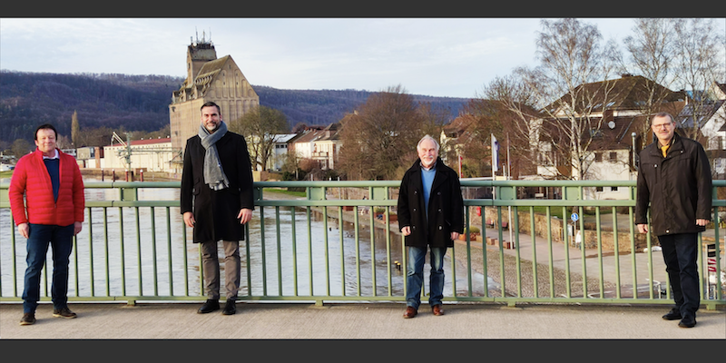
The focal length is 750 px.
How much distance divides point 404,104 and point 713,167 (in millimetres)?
28675

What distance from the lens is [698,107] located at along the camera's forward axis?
114 ft

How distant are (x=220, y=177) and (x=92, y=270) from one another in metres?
1.46

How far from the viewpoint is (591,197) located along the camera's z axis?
38906 millimetres

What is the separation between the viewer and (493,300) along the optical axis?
595 centimetres

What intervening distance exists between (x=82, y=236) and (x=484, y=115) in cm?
2854

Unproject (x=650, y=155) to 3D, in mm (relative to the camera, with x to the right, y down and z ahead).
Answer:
(2014, -181, 5277)

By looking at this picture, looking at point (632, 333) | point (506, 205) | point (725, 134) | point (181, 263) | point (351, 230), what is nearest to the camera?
point (632, 333)

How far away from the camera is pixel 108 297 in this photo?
6.21m

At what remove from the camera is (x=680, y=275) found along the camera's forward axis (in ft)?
17.5

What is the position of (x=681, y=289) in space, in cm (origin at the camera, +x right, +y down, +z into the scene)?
(227, 78, 538)

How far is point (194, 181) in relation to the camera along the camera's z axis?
5691mm

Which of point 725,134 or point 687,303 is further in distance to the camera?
point 725,134

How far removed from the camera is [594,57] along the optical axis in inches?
1377

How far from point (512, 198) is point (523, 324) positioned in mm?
1011

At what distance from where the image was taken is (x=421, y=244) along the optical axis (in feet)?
18.0

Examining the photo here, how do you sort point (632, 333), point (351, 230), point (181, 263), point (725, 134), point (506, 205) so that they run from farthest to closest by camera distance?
point (351, 230), point (725, 134), point (181, 263), point (506, 205), point (632, 333)

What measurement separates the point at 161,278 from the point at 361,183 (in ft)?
74.2

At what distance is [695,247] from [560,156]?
34.3 metres

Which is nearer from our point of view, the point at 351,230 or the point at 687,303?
the point at 687,303

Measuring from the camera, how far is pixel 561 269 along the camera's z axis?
113 feet

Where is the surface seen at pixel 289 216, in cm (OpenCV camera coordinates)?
(-545, 258, 5547)

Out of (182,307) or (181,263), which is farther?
(181,263)
